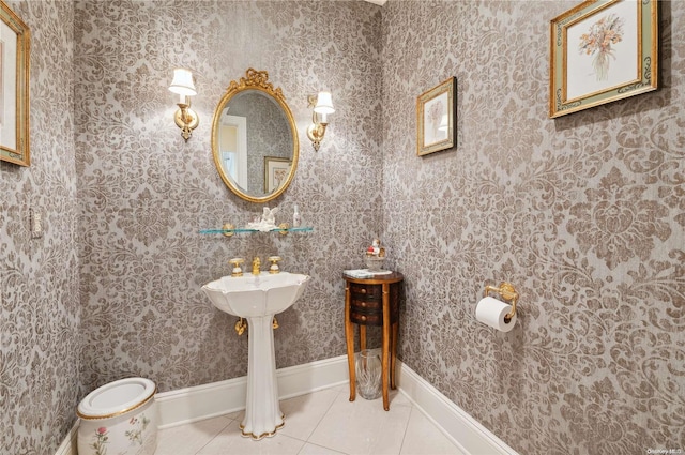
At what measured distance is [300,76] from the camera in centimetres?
231

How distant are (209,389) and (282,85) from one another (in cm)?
213

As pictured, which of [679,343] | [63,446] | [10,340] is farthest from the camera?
[63,446]

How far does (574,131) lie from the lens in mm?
1197

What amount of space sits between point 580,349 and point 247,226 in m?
1.87

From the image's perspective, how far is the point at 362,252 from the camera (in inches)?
99.2

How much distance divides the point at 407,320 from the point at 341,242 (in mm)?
742

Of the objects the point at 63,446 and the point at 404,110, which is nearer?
the point at 63,446

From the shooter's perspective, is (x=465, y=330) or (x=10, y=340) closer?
(x=10, y=340)

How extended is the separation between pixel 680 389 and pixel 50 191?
8.34ft

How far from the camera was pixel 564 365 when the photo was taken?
4.10 feet

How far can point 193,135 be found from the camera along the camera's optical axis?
2043 mm

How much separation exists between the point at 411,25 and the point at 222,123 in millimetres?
1441

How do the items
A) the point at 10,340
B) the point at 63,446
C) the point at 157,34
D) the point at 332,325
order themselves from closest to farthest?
the point at 10,340 < the point at 63,446 < the point at 157,34 < the point at 332,325

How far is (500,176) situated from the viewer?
1.51 metres

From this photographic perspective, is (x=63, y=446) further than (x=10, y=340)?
Yes

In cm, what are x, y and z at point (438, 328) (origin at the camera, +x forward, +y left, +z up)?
(196, -59, -62)

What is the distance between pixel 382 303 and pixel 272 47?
1923 millimetres

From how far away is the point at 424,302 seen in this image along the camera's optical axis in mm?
2096

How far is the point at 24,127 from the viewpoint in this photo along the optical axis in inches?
50.1

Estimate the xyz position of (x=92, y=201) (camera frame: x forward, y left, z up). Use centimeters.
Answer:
(186, 146, 15)

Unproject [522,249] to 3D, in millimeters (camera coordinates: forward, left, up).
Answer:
(1410, -796, -99)

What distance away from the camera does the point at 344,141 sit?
2.45 meters
